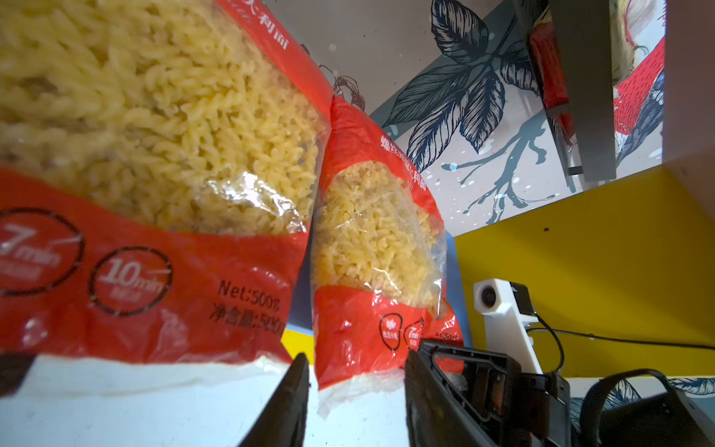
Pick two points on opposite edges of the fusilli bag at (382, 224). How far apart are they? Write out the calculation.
Physical span ~ 17.3 cm
Endpoints: (378, 126), (389, 370)
Apparent span = sqrt((389 - 378)**2 + (370 - 126)**2) = 244 px
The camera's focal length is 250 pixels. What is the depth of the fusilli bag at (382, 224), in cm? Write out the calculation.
Depth = focal length * physical span / apparent span = 250 * 17.3 / 244 = 17.7 cm
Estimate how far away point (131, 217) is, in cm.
8.6
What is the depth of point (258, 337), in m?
0.100
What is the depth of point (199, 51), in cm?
10.9
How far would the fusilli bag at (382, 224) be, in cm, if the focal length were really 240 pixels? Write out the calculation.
Depth = focal length * physical span / apparent span = 240 * 17.3 / 244 = 17.0 cm
